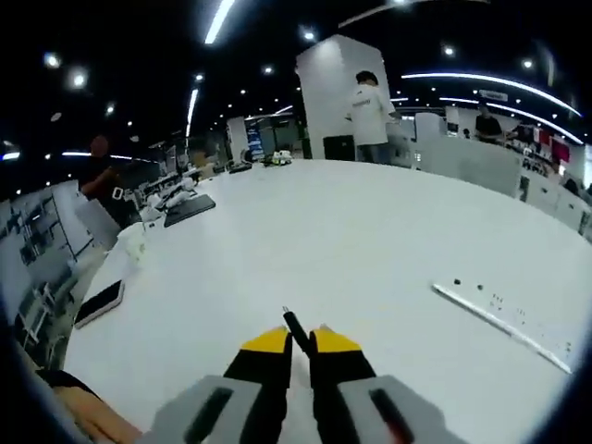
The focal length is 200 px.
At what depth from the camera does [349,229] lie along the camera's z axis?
325 millimetres

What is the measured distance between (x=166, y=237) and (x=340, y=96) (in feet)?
9.105

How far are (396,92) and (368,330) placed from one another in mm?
5909

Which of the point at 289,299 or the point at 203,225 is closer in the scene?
the point at 289,299

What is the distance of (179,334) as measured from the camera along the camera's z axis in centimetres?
17.1

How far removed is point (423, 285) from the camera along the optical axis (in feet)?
0.609

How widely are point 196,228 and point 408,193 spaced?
1.823 ft

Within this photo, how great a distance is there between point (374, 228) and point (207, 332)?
11.47 inches

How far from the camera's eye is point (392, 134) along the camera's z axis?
6.247 feet

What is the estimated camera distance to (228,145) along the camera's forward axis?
5.119m

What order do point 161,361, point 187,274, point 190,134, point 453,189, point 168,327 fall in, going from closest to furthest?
point 161,361
point 168,327
point 187,274
point 453,189
point 190,134

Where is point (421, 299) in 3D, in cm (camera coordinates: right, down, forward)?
(13.0, 6.8, 17.0)

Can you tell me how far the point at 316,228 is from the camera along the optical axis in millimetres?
349

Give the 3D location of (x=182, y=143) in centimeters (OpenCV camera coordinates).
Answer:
(-341.5, -269.6, 452.9)

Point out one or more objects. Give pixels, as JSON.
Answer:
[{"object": "laptop", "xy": [188, 205]}]

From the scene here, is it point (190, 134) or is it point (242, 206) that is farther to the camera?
point (190, 134)

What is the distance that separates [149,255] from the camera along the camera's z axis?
1.175 feet

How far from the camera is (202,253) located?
1.079ft
